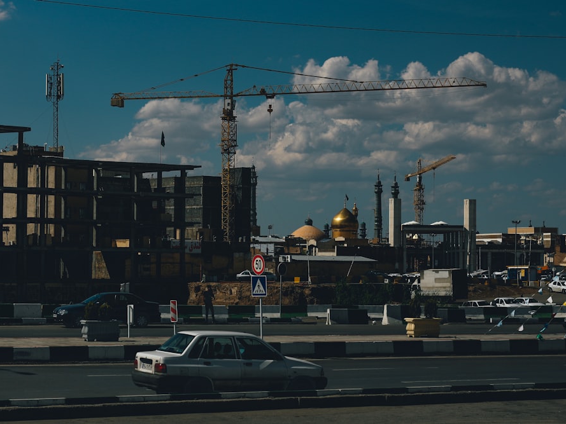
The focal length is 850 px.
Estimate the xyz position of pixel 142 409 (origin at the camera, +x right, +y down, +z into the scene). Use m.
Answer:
(-2.57, 3.61, 15.51)

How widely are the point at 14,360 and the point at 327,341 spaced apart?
10525 mm

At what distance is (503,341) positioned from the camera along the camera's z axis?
105 feet

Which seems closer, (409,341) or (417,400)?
(417,400)

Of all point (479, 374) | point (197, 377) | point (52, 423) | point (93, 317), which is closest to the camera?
point (52, 423)

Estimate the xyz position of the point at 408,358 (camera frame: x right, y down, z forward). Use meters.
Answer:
(4.29, 5.03, 29.07)

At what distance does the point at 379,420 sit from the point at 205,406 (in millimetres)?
3278

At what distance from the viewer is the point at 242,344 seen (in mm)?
17868

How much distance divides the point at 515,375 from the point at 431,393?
6.80 meters

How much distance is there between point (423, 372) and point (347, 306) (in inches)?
1352

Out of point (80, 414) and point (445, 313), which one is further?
point (445, 313)

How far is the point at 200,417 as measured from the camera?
1549 cm

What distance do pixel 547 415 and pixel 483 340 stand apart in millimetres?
15331

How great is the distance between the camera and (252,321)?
48.6 metres

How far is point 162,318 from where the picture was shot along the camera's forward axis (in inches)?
1896

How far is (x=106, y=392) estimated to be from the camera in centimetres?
1837

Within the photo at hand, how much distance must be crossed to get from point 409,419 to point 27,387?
344 inches

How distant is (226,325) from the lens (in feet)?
149

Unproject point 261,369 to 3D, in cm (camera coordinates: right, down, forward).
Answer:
(-44, 328, 1773)

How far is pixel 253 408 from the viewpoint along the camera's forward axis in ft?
54.1

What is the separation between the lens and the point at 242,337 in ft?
59.0

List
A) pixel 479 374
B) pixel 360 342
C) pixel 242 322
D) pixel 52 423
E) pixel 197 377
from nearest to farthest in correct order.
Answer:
1. pixel 52 423
2. pixel 197 377
3. pixel 479 374
4. pixel 360 342
5. pixel 242 322
